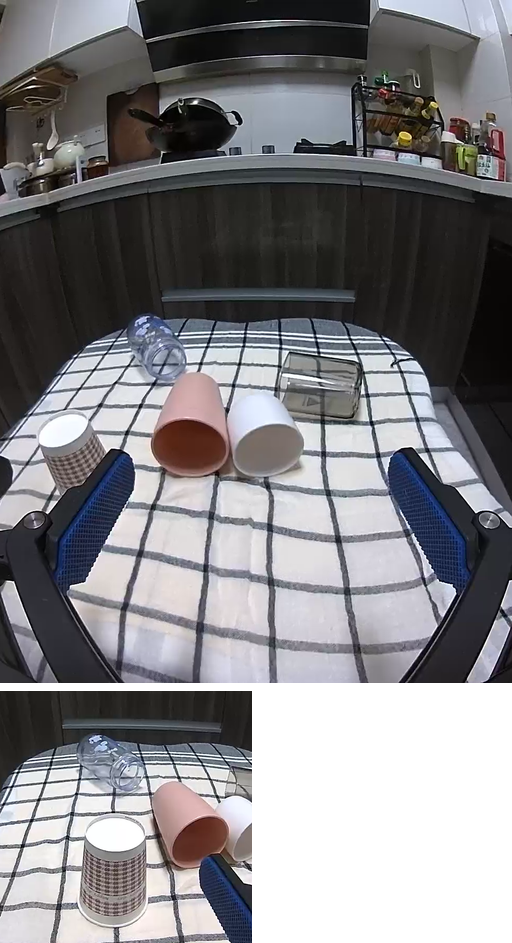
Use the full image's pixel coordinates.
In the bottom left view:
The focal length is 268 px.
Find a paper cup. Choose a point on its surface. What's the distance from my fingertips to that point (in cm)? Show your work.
Where the fingertips would meet: pixel (88, 850), depth ≈ 13.1 cm
Paper cup: pixel (113, 876), depth ≈ 20.2 cm
Forward = object depth − fingertip depth = 20.2 − 13.1 = 7.1 cm
Right of the fingertips ≈ 2.0 cm
Down from the fingertips ≈ 4.1 cm
Distance = √(forward² + right² + down²) = √(7.1² + 2.0² + 4.1²) = 8.4 cm
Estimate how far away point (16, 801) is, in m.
0.418
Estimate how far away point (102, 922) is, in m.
0.227
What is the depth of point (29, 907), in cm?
24.6
